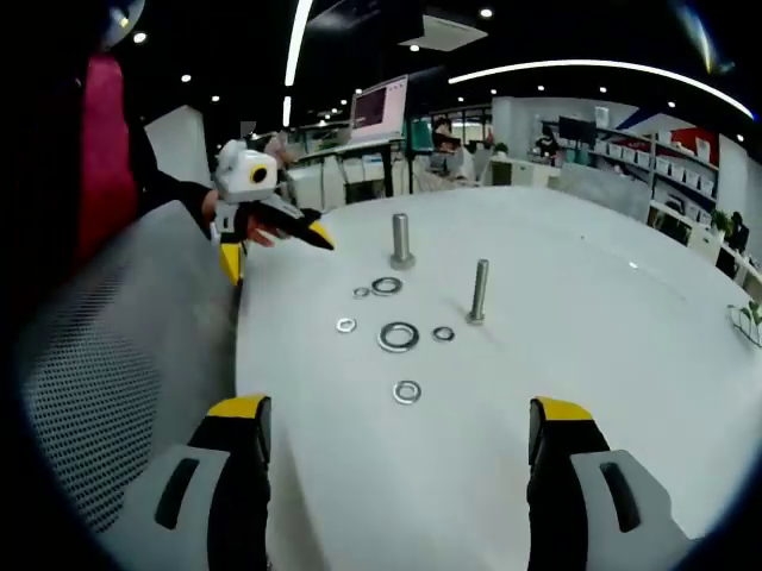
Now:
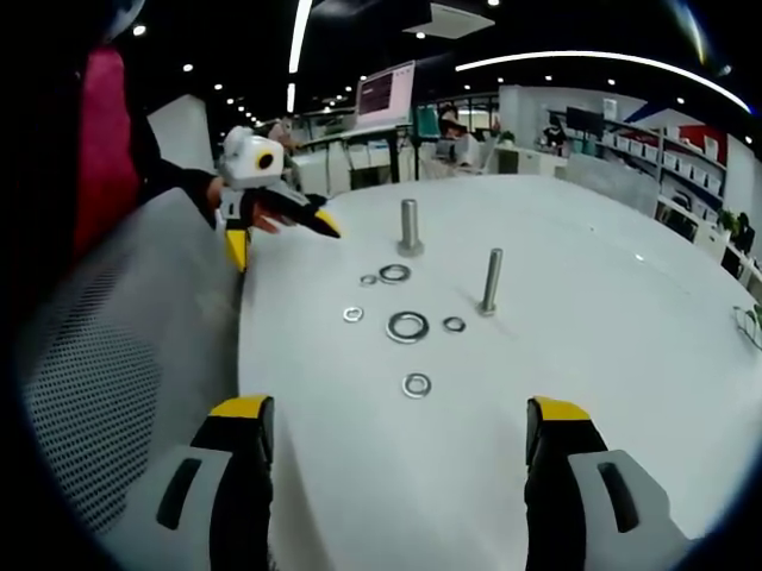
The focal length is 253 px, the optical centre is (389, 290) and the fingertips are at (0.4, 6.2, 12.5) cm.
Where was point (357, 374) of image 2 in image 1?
[351, 381]
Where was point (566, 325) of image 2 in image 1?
[553, 332]
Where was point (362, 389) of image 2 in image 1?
[356, 396]
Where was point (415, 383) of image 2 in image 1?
[405, 390]
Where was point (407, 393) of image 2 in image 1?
[398, 399]
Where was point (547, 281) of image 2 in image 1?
[534, 290]
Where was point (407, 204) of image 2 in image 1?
[398, 218]
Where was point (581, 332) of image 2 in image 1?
[569, 339]
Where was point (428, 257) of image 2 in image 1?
[419, 269]
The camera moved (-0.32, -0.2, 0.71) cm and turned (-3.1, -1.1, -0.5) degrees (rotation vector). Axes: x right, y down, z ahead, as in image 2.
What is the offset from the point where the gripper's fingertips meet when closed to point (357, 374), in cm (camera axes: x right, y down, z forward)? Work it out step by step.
Same point in image 1: (351, 381)
Lens distortion: small
Without the rotation = (351, 381) rotated by (3.1, 1.1, 0.5) degrees = (356, 365)
Disparity in y = 365 − 374 = -9 px, too small to triangulate
Depth ≈ 17.2 cm
Right of the camera ≈ -2.3 cm
Down from the camera ≈ 5.9 cm
From the fingertips = (right, down, depth) − fingertips = (-2.3, 5.9, 17.2) − (0.4, 6.2, 12.5) = (-2.7, -0.3, 4.7) cm
Between the fingers? no
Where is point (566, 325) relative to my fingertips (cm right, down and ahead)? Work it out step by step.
Same point in image 1: (553, 332)
Lens distortion: too large to triangulate
Depth ≈ 18.8 cm
Right of the camera ≈ 16.1 cm
Down from the camera ≈ 3.2 cm
From the fingertips = (right, down, depth) − fingertips = (16.1, 3.2, 18.8) − (0.4, 6.2, 12.5) = (15.7, -3.0, 6.3) cm
Between the fingers? no
